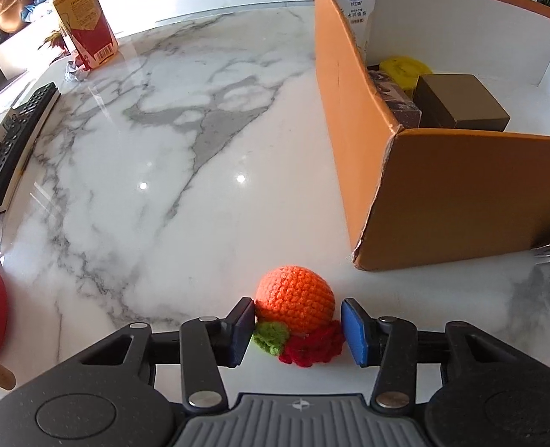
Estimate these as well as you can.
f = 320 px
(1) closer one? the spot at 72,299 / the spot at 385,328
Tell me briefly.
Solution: The spot at 385,328 is nearer the lens.
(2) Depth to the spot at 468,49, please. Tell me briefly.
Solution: About 23.6 centimetres.
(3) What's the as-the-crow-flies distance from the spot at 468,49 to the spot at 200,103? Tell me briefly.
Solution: My estimate is 26.3 centimetres.
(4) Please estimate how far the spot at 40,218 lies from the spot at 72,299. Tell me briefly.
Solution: It comes to 9.9 centimetres.
